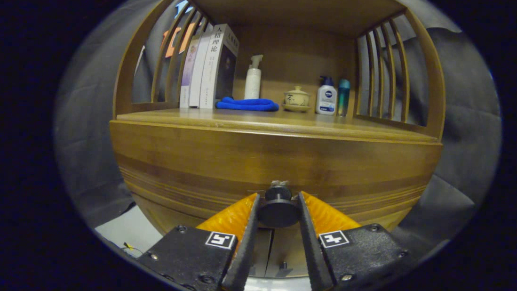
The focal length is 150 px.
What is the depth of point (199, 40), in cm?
30.2
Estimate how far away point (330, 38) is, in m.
0.46
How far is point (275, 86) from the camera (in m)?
0.52
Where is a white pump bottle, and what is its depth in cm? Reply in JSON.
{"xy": [326, 95], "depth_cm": 48.7}
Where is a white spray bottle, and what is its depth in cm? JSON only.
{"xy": [252, 78], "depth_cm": 46.6}
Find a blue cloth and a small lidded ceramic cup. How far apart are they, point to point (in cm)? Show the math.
Blue cloth: pixel (248, 104), depth ≈ 39.1 cm
Small lidded ceramic cup: pixel (297, 98), depth ≈ 46.6 cm
Offset across the image ≈ 14.6 cm
Depth offset = 46.6 - 39.1 = 7.5 cm
Distance = sqrt(offset across the image^2 + depth offset^2) = sqrt(14.6^2 + 7.5^2) = 16.4 cm
